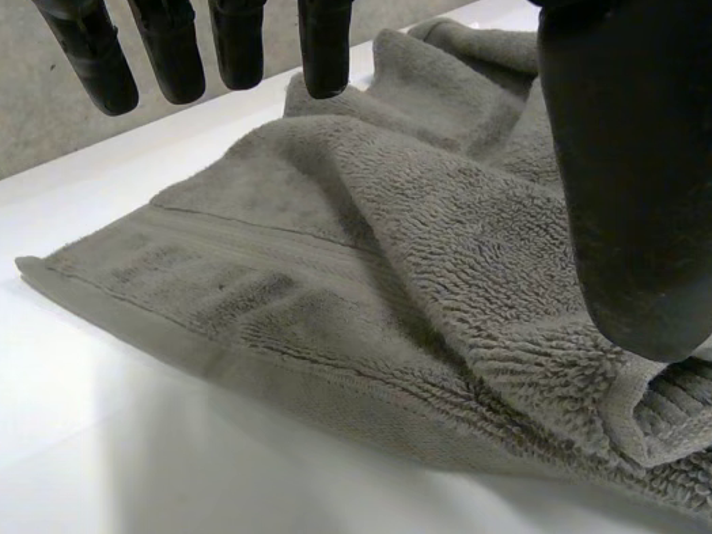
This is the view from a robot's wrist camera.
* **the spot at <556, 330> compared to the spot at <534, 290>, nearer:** spot at <556, 330>
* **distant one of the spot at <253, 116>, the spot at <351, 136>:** spot at <253, 116>
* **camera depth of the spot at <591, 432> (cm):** 11.6
